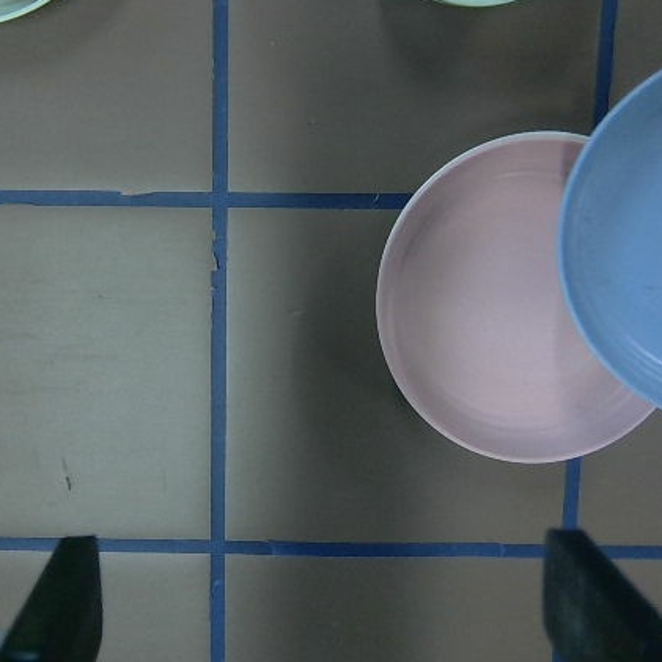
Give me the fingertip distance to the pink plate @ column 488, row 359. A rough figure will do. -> approx. 35 cm
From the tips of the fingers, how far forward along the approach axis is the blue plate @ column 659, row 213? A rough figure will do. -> approx. 25 cm
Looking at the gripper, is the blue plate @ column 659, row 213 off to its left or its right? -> right
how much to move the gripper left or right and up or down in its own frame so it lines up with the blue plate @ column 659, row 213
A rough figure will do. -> right 20 cm / up 7 cm
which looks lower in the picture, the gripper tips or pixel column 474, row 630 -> pixel column 474, row 630
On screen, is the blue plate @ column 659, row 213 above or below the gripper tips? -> above
